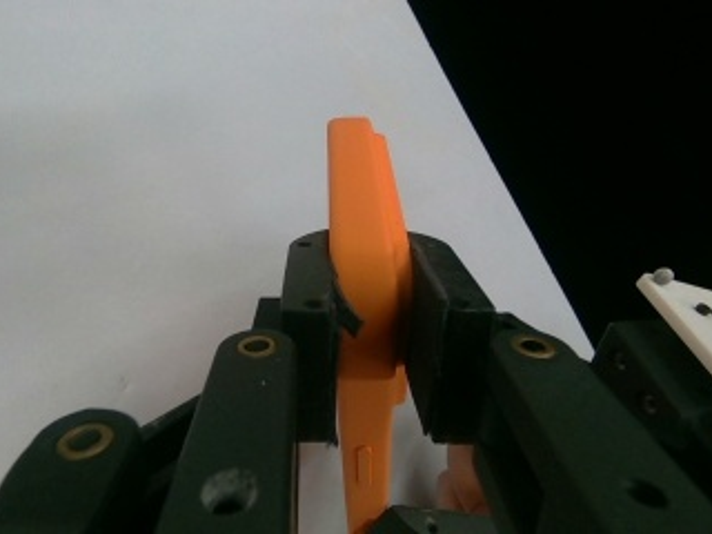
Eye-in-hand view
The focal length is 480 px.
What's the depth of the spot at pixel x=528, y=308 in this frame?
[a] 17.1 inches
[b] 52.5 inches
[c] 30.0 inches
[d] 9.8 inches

[a] 17.1 inches

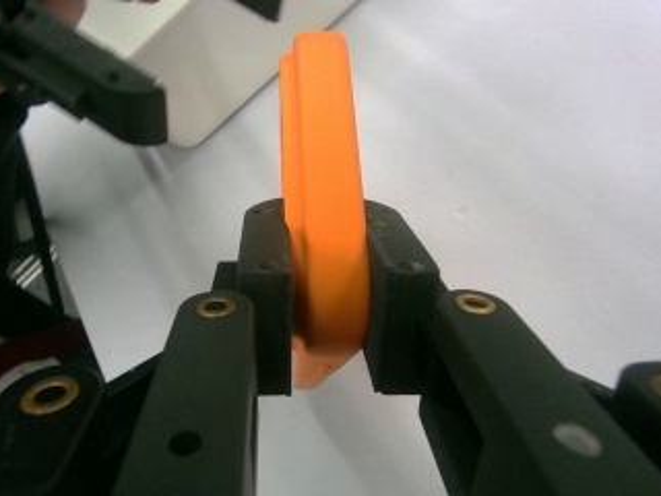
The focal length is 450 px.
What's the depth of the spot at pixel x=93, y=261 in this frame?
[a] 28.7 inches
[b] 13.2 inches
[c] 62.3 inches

[b] 13.2 inches

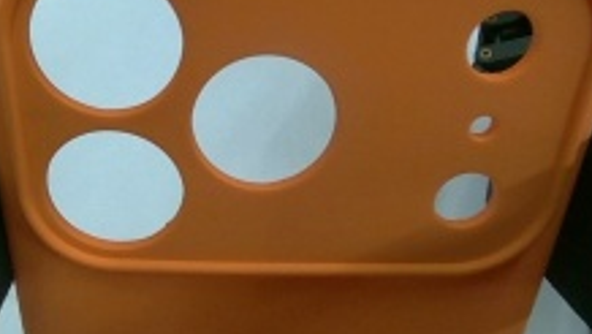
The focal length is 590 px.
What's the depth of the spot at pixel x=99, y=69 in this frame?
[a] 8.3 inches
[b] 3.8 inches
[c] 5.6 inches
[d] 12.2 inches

[d] 12.2 inches

